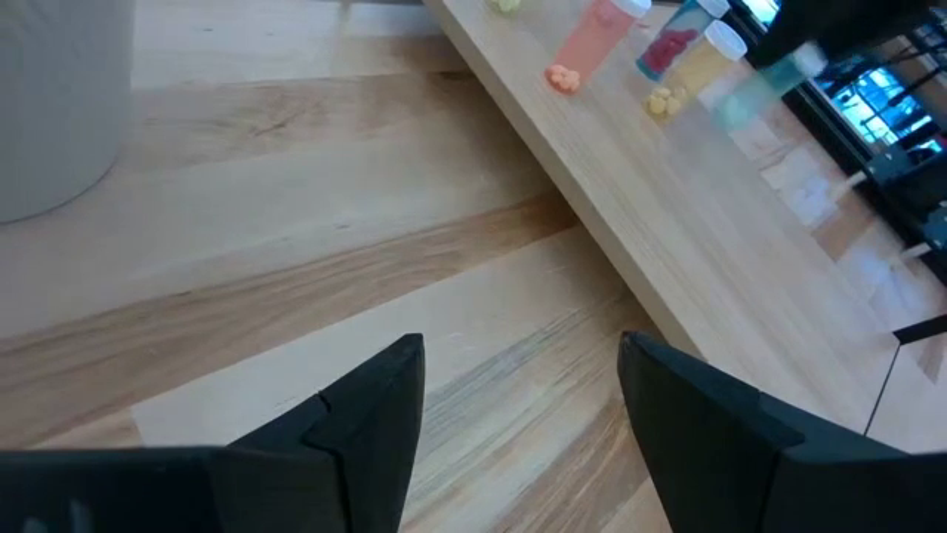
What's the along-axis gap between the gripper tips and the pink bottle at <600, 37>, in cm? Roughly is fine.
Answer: Close to 19 cm.
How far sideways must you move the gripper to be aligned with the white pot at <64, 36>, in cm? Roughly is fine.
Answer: 12 cm left.
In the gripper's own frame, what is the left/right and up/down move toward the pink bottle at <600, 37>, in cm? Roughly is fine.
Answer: Move 6 cm right and 9 cm up.
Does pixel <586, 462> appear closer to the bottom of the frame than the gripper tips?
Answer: Yes.
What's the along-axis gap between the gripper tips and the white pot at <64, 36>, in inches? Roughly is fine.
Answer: The white pot at <64, 36>: 2 in.
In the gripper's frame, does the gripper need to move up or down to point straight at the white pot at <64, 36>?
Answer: It's up in the gripper's frame.
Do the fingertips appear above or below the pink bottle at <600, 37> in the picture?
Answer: In the picture, the fingertips are below the pink bottle at <600, 37>.
